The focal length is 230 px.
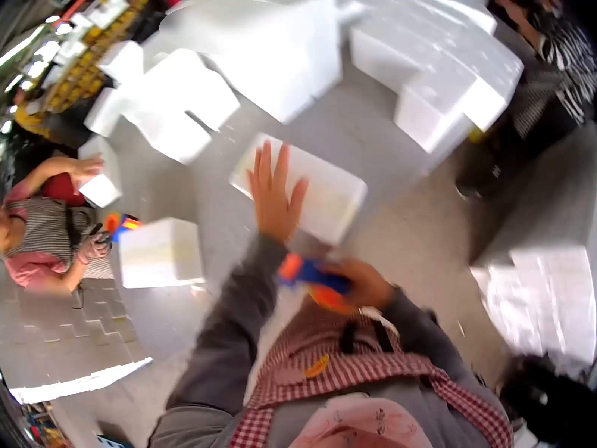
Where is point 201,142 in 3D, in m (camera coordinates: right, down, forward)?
(-0.282, -0.240, 0.599)

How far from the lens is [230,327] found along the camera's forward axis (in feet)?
0.946

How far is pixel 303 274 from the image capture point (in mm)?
435

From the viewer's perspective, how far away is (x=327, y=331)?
0.535m

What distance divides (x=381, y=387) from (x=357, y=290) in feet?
0.636

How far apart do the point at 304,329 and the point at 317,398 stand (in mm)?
410

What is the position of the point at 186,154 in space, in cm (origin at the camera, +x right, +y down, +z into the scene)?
(-31.9, -20.0, 57.8)

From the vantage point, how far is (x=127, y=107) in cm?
56.4

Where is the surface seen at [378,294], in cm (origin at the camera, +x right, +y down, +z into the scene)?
(13.4, 11.7, 35.3)

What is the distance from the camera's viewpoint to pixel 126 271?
47.2 centimetres

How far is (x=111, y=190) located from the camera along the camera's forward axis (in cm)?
62.3

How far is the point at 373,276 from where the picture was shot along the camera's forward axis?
0.372 metres

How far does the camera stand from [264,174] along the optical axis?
34.2 centimetres

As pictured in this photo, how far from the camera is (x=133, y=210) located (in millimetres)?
660

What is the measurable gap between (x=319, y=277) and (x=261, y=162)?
227 millimetres
